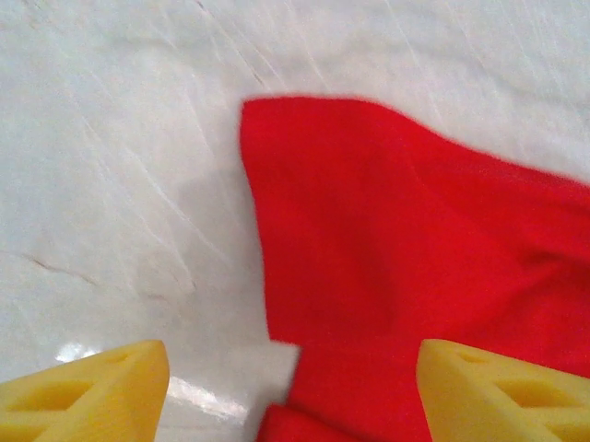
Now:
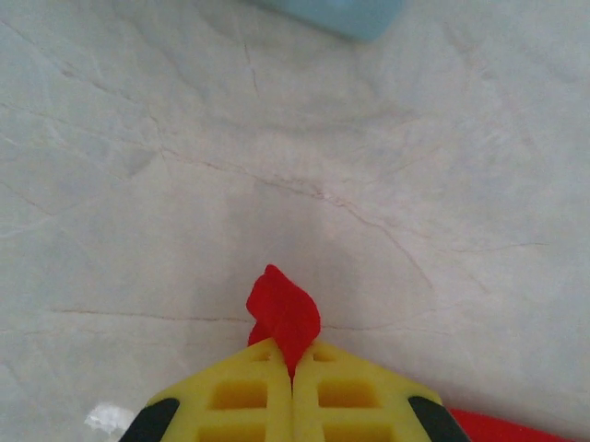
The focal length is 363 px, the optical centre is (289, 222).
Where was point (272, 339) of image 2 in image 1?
on the gripper
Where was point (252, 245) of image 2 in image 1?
out of view
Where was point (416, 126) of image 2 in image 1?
out of view
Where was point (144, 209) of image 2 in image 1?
out of view
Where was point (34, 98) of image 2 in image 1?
out of view
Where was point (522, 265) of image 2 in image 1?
out of view
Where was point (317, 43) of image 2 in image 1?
out of view
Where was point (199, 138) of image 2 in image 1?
out of view
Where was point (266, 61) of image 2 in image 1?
out of view
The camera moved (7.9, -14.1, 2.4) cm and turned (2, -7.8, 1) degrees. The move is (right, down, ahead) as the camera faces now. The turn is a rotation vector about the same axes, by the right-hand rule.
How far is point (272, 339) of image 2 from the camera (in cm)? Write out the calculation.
Same point in image 1: it moves with the camera, so can't triangulate
Depth by eye: about 8.9 cm
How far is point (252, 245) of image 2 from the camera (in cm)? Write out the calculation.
Same point in image 1: out of view, so can't triangulate
Depth by eye: about 11.1 cm
